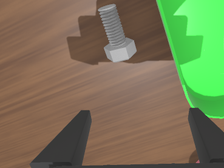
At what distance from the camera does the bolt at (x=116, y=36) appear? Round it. Maybe 17 cm.
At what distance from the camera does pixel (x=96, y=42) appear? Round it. Maybe 20 cm.
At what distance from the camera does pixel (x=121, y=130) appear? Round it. Maybe 26 cm.
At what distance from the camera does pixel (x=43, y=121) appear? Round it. Maybe 26 cm.
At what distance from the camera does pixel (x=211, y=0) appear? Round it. Maybe 16 cm.
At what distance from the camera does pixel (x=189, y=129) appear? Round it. Maybe 25 cm.
